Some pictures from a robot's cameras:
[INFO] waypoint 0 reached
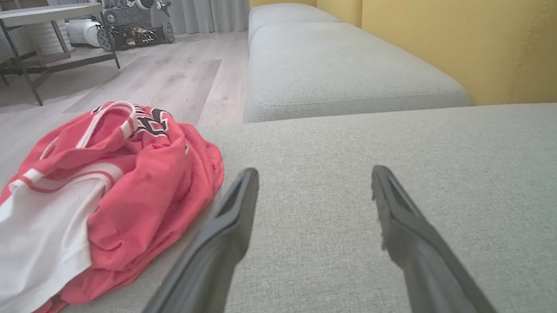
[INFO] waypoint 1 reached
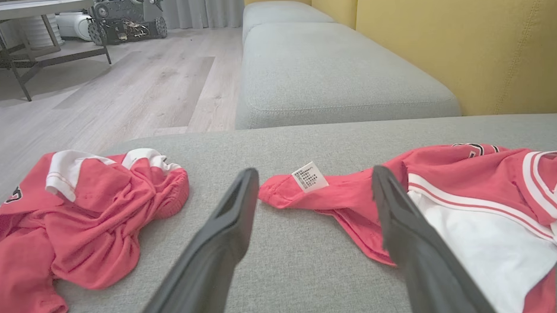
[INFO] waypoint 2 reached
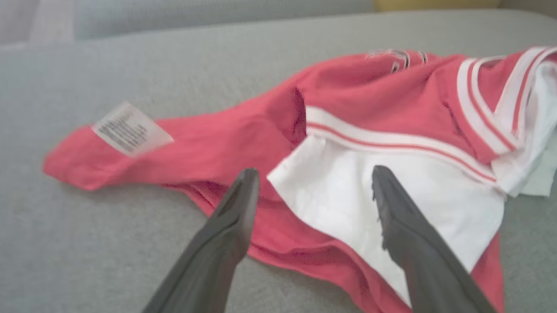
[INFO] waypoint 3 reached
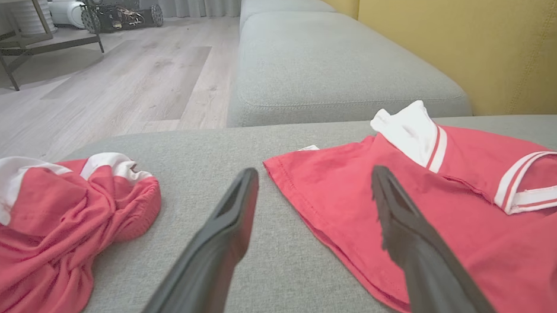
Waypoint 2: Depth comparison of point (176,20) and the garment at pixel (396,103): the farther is point (176,20).
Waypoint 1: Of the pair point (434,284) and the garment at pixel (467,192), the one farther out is the garment at pixel (467,192).
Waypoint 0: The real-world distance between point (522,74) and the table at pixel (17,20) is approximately 215 centimeters.
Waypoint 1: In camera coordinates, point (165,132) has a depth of 130 centimeters.
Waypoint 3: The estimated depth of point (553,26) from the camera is 48 centimeters.
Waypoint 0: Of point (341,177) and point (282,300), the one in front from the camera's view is point (282,300).
